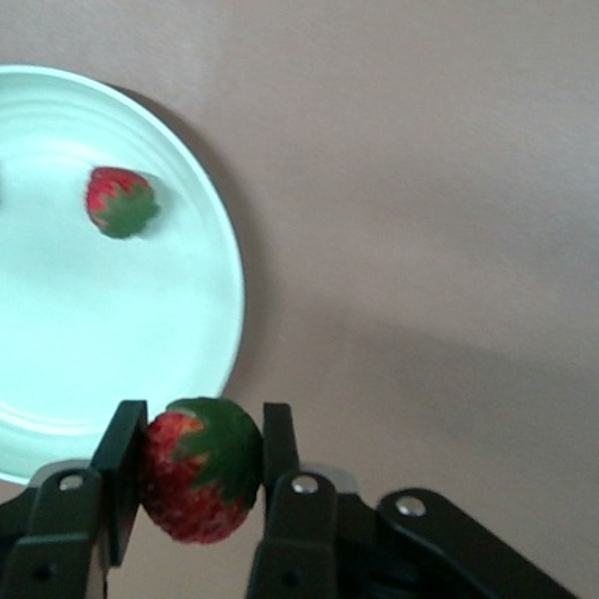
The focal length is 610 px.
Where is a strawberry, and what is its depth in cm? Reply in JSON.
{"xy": [202, 449], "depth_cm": 13.5}
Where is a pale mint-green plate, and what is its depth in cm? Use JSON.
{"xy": [5, 324], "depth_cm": 30.6}
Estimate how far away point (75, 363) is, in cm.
30.4
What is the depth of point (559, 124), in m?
0.26
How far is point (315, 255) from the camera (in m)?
0.28
